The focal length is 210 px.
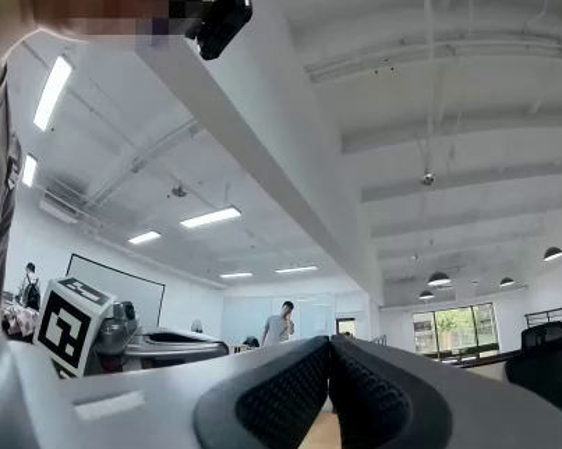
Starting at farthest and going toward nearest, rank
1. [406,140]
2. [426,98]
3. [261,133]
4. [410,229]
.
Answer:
[410,229] > [406,140] > [426,98] > [261,133]

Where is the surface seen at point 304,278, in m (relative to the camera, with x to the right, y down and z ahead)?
(0.727, 1.730, 6.645)

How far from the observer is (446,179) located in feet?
10.238

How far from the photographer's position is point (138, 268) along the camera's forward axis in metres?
5.522

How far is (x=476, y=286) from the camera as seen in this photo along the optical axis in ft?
15.644

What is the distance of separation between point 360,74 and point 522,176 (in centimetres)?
381.1

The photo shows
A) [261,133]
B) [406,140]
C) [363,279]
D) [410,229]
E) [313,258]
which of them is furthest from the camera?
[313,258]

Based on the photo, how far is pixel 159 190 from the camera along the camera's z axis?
166.93 inches

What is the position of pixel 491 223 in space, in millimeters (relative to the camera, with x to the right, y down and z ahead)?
(5310, -108, 3726)

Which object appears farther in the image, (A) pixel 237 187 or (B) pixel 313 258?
(B) pixel 313 258

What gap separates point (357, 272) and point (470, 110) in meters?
2.991

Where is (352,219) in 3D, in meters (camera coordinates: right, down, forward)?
(1.076, -0.084, 3.093)

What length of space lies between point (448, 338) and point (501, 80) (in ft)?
22.436

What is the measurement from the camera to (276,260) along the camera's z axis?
7.005 m

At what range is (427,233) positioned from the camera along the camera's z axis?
459.0 centimetres

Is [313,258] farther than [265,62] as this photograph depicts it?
Yes

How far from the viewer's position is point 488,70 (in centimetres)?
136.5

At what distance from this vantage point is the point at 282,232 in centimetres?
540.3

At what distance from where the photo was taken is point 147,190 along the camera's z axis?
13.970 ft

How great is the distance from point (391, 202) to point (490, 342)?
5.733 meters

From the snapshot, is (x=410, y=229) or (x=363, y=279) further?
(x=410, y=229)

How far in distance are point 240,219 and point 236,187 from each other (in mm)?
1217

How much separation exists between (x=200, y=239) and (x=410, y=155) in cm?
570.0
